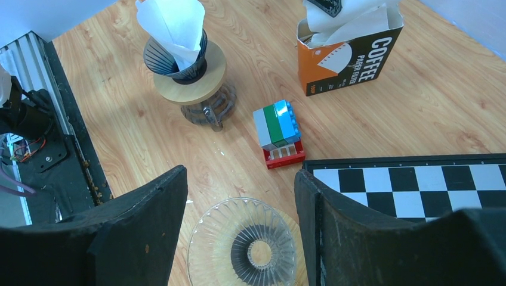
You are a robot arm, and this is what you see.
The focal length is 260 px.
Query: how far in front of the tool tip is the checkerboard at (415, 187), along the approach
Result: around 9.8 cm
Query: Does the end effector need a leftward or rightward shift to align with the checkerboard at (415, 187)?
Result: right
